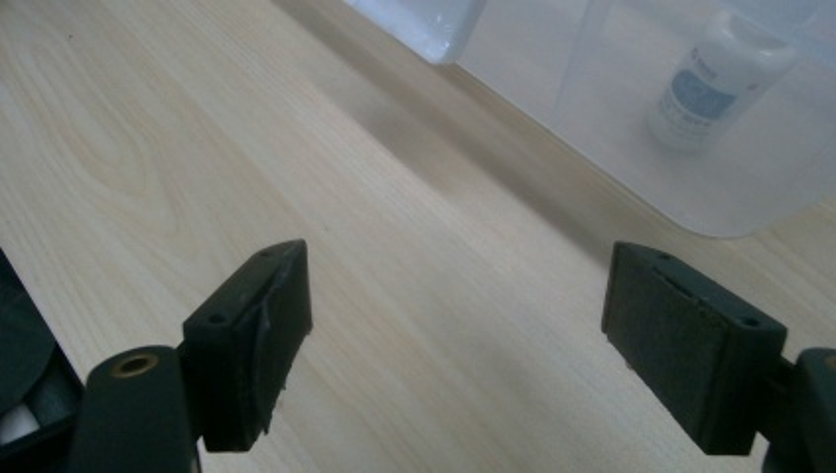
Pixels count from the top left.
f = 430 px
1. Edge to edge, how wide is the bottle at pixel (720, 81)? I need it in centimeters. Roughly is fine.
It's about 3cm across.
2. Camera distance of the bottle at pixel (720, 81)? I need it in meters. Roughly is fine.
About 0.15m from the camera.
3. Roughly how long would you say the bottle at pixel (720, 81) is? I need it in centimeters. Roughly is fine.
Around 6cm, longest side.
